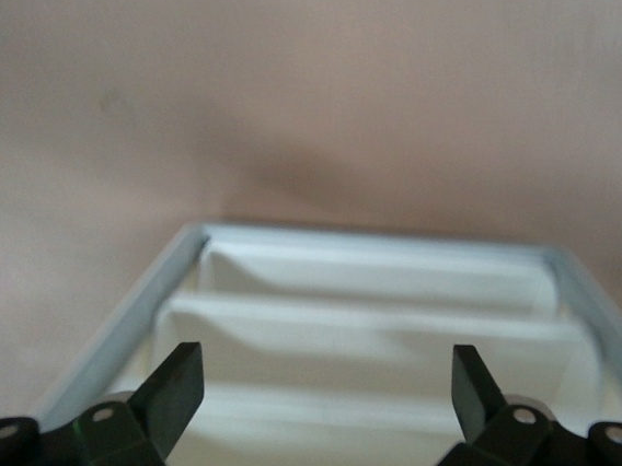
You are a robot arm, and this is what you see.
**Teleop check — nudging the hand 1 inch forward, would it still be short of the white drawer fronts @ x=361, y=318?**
yes

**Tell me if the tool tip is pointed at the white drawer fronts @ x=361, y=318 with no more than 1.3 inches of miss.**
yes

